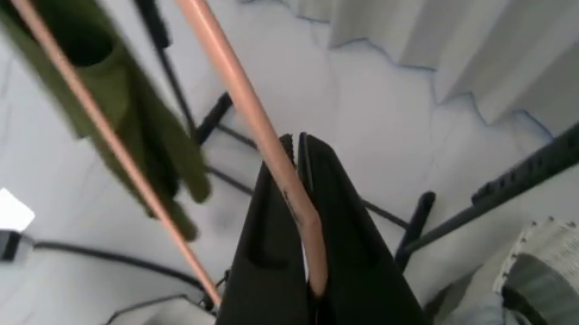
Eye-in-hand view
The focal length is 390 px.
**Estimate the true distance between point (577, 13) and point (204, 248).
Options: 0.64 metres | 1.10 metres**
1.10 metres

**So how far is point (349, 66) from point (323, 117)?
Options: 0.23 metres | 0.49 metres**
0.23 metres

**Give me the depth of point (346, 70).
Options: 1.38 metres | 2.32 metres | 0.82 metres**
1.38 metres

